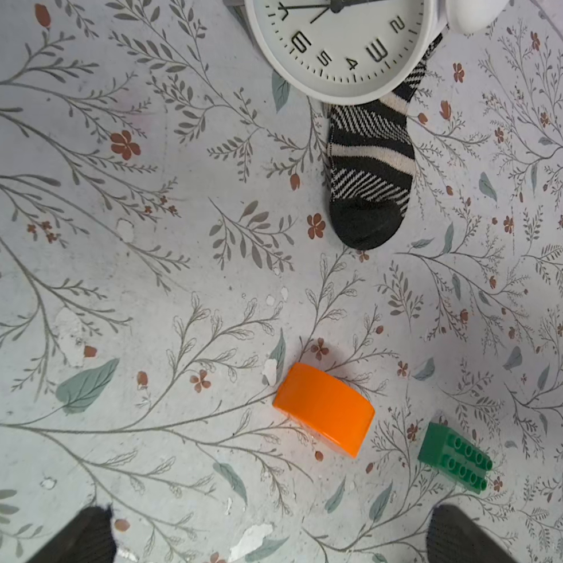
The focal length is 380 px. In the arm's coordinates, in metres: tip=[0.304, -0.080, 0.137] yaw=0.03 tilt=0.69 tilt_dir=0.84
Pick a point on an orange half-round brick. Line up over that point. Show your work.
Orange half-round brick: pixel (316, 399)
Going straight down, the gripper lands at: (159, 410)
Error right in the image ≈ 0.085 m
Error up in the image ≈ 0.001 m
Image right, in the arm's axes = (cos(yaw), sin(yaw)) = (cos(0.03), sin(0.03)) = (1.000, 0.030)
Image up, in the arm's axes = (-sin(yaw), cos(yaw)) = (-0.030, 1.000)
Move = error right × image right + error up × image up = 0.085 × (1.000, 0.030) + 0.001 × (-0.030, 1.000) = (0.085, 0.004) m
New position = tip + move = (0.304, -0.080) + (0.085, 0.004) = (0.389, -0.076) m
Length of the move = √(0.085² + 0.004²) = 0.085 m
Lined up to begin with (within 0.02 m)? 0.085 ≥ 0.02, so no
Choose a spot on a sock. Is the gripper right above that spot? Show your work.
Sock: pixel (373, 167)
Going straight down, the gripper lands at: (159, 410)
Error right in the image ≈ 0.141 m
Error up in the image ≈ 0.146 m
Image right, in the arm's axes = (cos(yaw), sin(yaw)) = (cos(0.03), sin(0.03)) = (1.000, 0.030)
Image up, in the arm's axes = (-sin(yaw), cos(yaw)) = (-0.030, 1.000)
Move = error right × image right + error up × image up = 0.141 × (1.000, 0.030) + 0.146 × (-0.030, 1.000) = (0.137, 0.150) m
New position = tip + move = (0.304, -0.080) + (0.137, 0.150) = (0.441, 0.070) m
Length of the move = √(0.137² + 0.150²) = 0.203 m
Lined up (within 0.02 m)? 0.203 ≥ 0.02, so no
